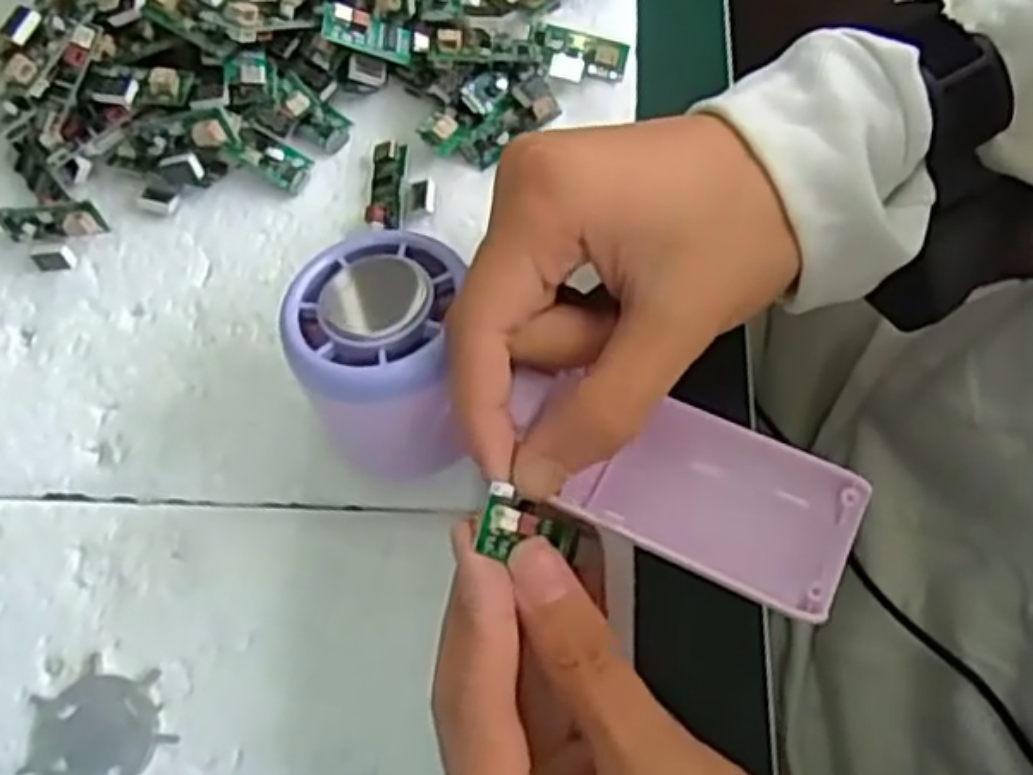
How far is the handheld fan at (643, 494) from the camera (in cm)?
29.4
